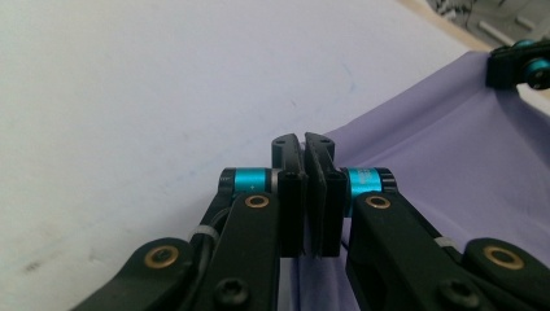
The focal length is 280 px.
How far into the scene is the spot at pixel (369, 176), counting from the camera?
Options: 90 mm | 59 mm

90 mm

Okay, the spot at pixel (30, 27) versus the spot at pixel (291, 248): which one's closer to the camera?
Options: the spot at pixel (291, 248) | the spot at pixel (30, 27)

the spot at pixel (291, 248)

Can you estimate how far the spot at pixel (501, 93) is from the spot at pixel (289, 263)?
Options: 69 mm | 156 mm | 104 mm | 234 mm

234 mm

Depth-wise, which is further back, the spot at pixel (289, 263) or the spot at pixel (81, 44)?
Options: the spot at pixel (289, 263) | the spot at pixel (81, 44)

the spot at pixel (81, 44)

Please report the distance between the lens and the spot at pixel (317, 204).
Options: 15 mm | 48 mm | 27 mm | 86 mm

86 mm

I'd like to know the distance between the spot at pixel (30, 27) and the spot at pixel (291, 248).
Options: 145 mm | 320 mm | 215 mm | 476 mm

215 mm

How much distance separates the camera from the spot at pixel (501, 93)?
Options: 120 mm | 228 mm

228 mm

